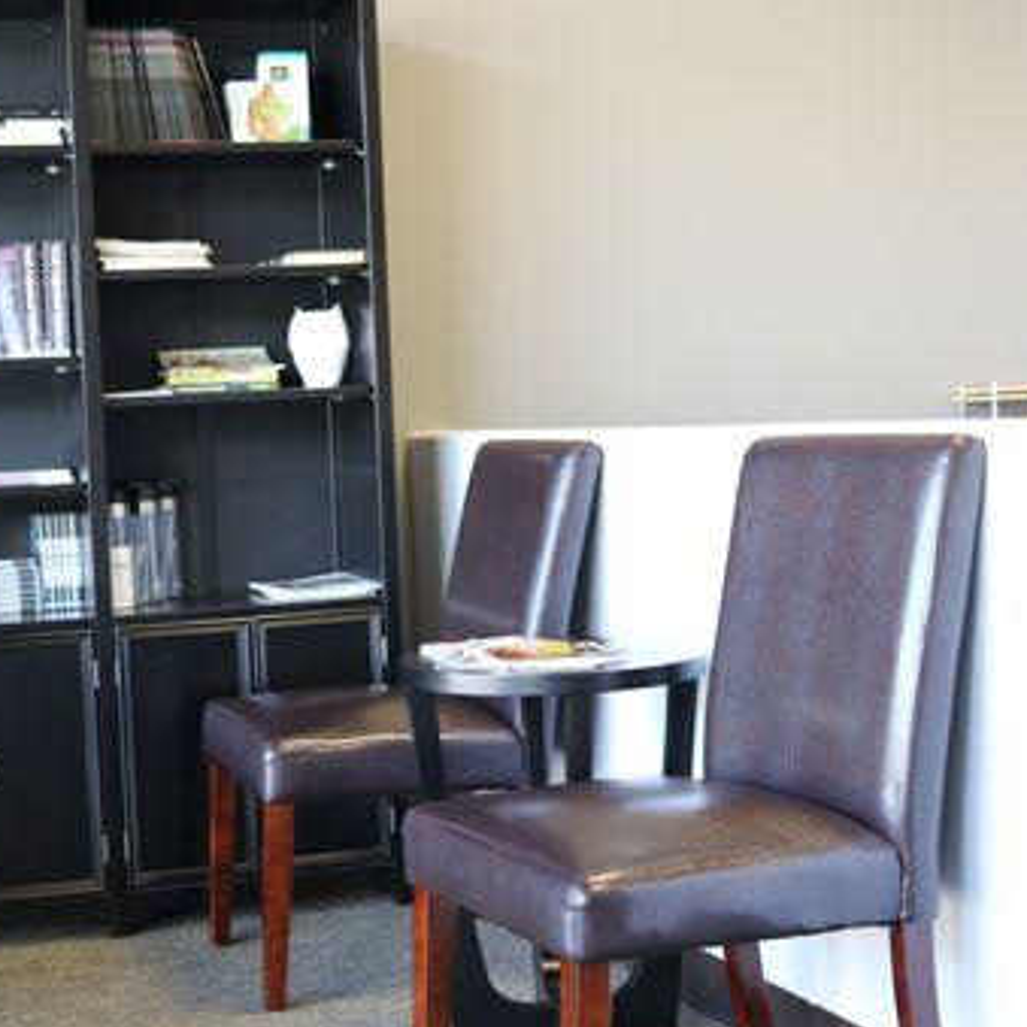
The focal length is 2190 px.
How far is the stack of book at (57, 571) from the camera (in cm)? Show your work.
Edge pixels: (58, 513), (66, 617)
Actual size ≈ 22.3 cm
Apparent size = √((66 - 58)² + (617 - 513)²) = 104 px
Depth = focal length × actual size / apparent size = 2190 × 22.3 / 104 = 469.6 cm
